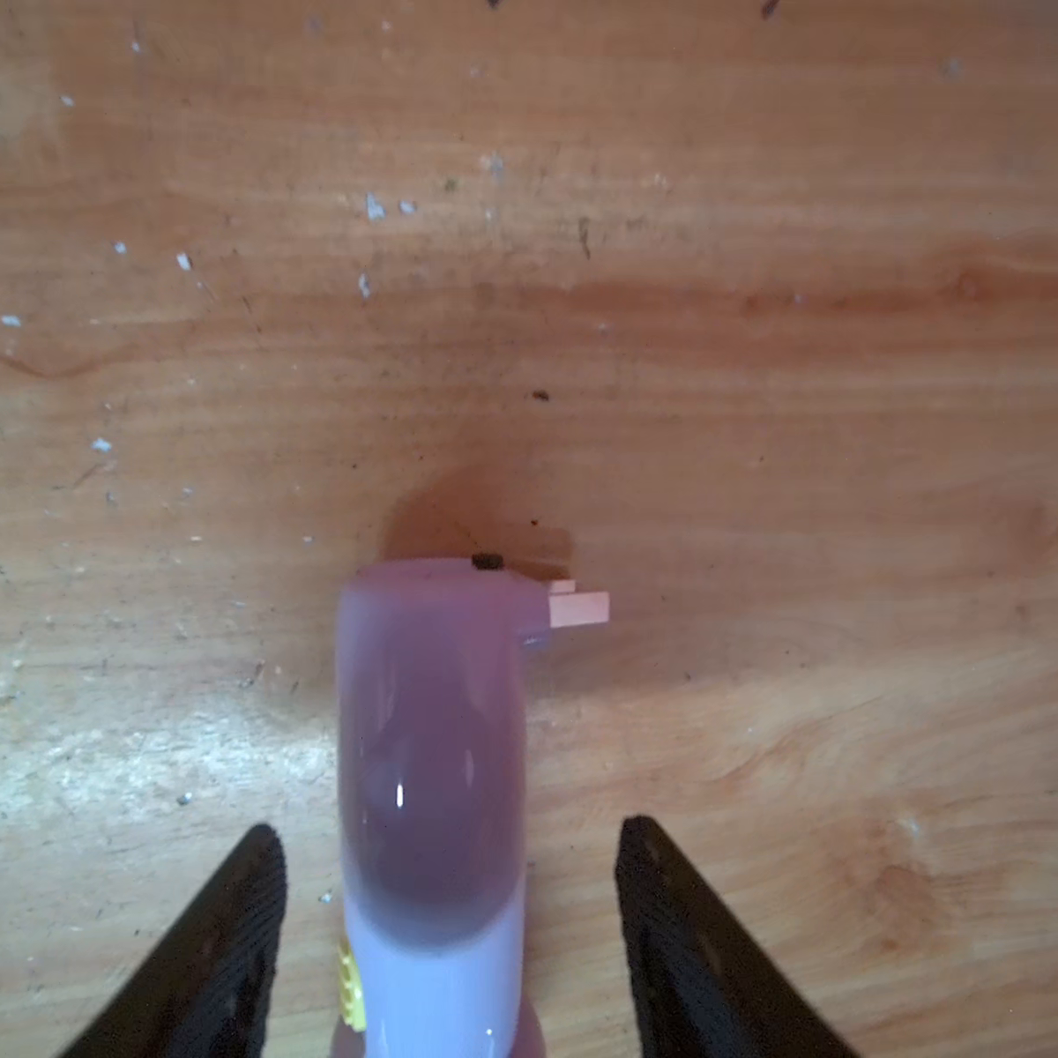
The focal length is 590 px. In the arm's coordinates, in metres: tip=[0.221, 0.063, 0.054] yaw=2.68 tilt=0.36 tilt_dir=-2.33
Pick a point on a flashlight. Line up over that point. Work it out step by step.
Flashlight: at (428, 733)
Spot straight below the gripper: (452, 827)
Gap right in the picture ≈ -0.004 m
Gap up in the picture ≈ 0.015 m
Picture right, in the arm's axes = (cos(yaw), sin(yaw)) = (cos(2.68), sin(2.68)) = (-0.895, 0.445)
Picture up, in the arm's axes = (-sin(yaw), cos(yaw)) = (-0.445, -0.895)
Move = gap right × picture right + gap up × picture up = -0.004 × (-0.895, 0.445) + 0.015 × (-0.445, -0.895) = (-0.003, -0.015) m
New position = tip + move = (0.221, 0.063) + (-0.003, -0.015) = (0.218, 0.048) m
Length of the move = √((-0.003)² + (-0.015)²) = 0.015 m
Already lined up (within 0.02 m)? 0.015 < 0.02, so yes
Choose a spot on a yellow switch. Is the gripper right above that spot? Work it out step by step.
Yellow switch: at (349, 980)
Spot straight below the gripper: (452, 827)
Gap right in the picture ≈ -0.019 m
Gap up in the picture ≈ -0.033 m
Picture right, in the arm's axes = (cos(yaw), sin(yaw)) = (cos(2.68), sin(2.68)) = (-0.895, 0.445)
Picture up, in the arm's axes = (-sin(yaw), cos(yaw)) = (-0.445, -0.895)
Move = gap right × picture right + gap up × picture up = -0.019 × (-0.895, 0.445) + (-0.033) × (-0.445, -0.895) = (0.032, 0.021) m
New position = tip + move = (0.221, 0.063) + (0.032, 0.021) = (0.253, 0.084) m
Length of the move = √(0.032² + 0.021²) = 0.038 m
Lined up (within 0.02 m)? 0.038 ≥ 0.02, so no
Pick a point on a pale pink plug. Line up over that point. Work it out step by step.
Pale pink plug: at (578, 606)
Spot straight below the gripper: (452, 827)
Gap right in the picture ≈ 0.031 m
Gap up in the picture ≈ 0.027 m
Picture right, in the arm's axes = (cos(yaw), sin(yaw)) = (cos(2.68), sin(2.68)) = (-0.895, 0.445)
Picture up, in the arm's axes = (-sin(yaw), cos(yaw)) = (-0.445, -0.895)
Move = gap right × picture right + gap up × picture up = 0.031 × (-0.895, 0.445) + 0.027 × (-0.445, -0.895) = (-0.040, -0.010) m
New position = tip + move = (0.221, 0.063) + (-0.040, -0.010) = (0.181, 0.053) m
Length of the move = √((-0.040)² + (-0.010)²) = 0.041 m
Already lined up (within 0.02 m)? 0.041 ≥ 0.02, so no
